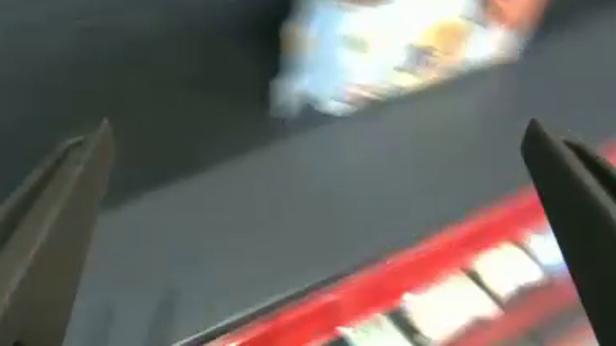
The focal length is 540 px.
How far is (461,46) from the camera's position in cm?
47.9

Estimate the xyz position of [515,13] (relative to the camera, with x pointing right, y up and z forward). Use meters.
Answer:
(0.186, 0.143, 0.485)

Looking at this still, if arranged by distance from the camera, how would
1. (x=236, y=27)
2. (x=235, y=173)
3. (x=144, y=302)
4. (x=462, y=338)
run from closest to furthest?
(x=144, y=302), (x=235, y=173), (x=236, y=27), (x=462, y=338)

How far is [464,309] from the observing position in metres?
0.80

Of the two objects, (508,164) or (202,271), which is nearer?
(202,271)

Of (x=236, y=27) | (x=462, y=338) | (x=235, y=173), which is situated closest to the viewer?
(x=235, y=173)

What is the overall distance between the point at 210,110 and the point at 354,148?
0.436 ft

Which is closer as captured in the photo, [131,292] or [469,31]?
[131,292]

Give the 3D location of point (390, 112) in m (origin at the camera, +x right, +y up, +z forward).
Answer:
(0.074, 0.055, 0.486)

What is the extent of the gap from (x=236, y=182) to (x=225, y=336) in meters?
0.13

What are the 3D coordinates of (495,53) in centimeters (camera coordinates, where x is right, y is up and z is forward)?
(17.9, 11.5, 51.8)

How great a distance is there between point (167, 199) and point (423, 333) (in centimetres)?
50.2

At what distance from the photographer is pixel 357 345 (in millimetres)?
738

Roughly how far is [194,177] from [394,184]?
0.16m

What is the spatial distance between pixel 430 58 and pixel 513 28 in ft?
0.32

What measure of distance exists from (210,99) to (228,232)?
0.14 metres

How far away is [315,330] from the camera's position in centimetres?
38.2

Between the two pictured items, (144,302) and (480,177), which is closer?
(144,302)

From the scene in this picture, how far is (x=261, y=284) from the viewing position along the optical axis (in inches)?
14.64

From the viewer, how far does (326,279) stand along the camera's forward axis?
37.8 cm

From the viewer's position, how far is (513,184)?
0.44 m

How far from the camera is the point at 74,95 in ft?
1.57

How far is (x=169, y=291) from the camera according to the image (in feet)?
1.20
